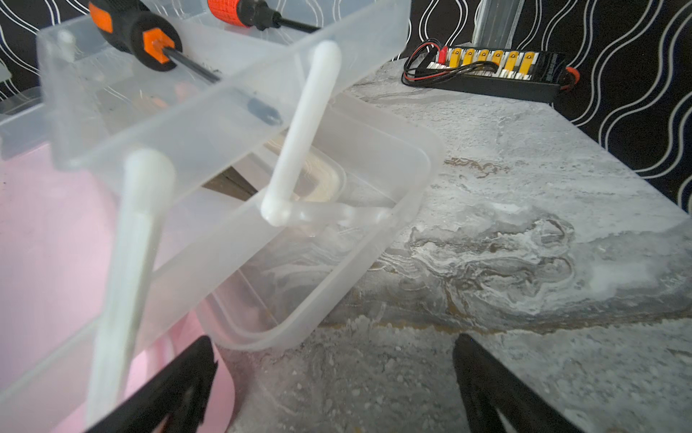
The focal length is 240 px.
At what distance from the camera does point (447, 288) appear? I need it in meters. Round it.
0.15
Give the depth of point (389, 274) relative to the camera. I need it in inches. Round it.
6
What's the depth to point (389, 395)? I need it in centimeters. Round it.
12
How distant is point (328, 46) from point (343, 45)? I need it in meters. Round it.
0.02
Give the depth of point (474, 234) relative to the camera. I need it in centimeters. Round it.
17
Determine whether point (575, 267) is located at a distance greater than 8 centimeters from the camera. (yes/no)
Yes.
